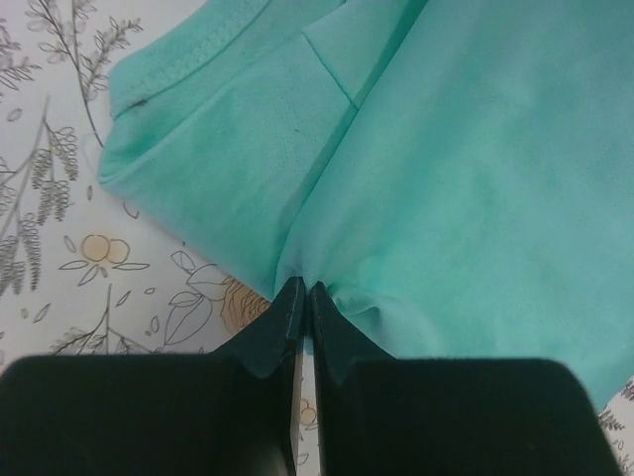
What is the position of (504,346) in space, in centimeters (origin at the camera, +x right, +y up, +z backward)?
(8.7, -4.7, -17.1)

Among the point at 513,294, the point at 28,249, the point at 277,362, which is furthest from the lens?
the point at 513,294

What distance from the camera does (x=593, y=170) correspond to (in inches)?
6.42

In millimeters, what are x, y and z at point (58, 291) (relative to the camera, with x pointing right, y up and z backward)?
(-97, -19, -149)

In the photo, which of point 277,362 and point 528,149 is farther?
point 528,149

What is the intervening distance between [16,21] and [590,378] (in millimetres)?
278

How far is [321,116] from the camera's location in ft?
0.497

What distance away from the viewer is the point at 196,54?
14.2 centimetres

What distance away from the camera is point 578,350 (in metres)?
0.177

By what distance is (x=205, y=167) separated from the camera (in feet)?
0.481

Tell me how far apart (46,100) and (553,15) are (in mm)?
194

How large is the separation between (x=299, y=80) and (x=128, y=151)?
0.228 feet

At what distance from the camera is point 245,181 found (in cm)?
15.1

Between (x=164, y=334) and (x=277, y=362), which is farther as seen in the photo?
(x=164, y=334)

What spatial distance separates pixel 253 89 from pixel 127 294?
94 millimetres

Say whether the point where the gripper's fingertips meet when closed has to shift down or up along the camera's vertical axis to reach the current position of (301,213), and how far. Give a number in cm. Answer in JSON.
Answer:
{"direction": "up", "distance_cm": 2.9}

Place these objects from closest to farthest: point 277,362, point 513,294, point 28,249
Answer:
point 277,362 → point 28,249 → point 513,294

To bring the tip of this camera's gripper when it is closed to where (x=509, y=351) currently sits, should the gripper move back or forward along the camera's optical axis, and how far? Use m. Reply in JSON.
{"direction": "forward", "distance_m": 0.023}

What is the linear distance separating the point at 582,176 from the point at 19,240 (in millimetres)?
228

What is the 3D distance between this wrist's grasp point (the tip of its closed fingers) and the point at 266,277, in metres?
0.018

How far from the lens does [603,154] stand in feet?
0.532

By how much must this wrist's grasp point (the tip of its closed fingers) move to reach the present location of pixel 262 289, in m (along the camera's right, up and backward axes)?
(-0.018, -0.001, -0.010)

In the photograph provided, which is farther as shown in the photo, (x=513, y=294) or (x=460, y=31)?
(x=513, y=294)

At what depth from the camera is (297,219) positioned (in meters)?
0.154

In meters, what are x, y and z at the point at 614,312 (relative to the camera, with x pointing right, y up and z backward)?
(0.140, -0.033, -0.176)

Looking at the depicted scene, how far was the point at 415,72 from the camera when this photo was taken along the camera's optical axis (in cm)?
14.7

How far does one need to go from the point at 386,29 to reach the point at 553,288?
0.131m
